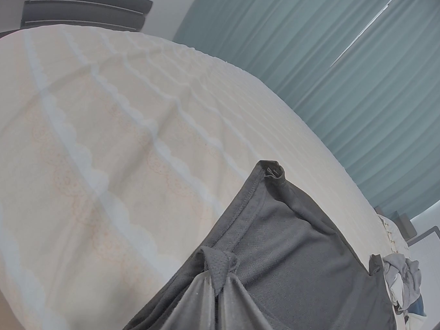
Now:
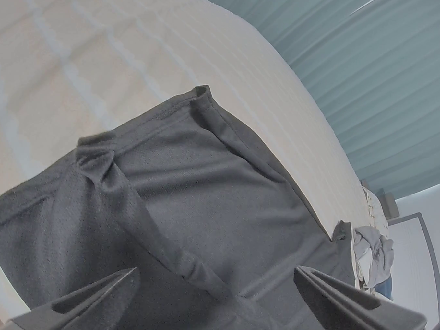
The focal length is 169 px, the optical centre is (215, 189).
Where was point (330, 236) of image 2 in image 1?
[368, 271]
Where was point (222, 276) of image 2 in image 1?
[318, 324]
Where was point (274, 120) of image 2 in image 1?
[309, 176]
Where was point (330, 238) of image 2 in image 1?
[369, 273]
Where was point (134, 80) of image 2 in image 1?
[218, 160]
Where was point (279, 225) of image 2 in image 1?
[338, 272]
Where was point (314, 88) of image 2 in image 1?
[319, 128]
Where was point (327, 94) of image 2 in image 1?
[332, 132]
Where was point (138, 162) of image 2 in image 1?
[253, 244]
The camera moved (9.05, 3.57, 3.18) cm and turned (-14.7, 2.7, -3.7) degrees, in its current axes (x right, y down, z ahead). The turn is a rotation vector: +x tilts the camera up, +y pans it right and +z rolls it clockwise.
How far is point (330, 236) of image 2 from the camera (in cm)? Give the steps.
In image 1: (368, 271)
Lens distortion: too large to triangulate
Estimated depth ≈ 34.1 cm
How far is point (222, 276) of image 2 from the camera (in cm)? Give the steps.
In image 1: (318, 324)
Lens distortion: too large to triangulate
Estimated depth ≈ 14.3 cm
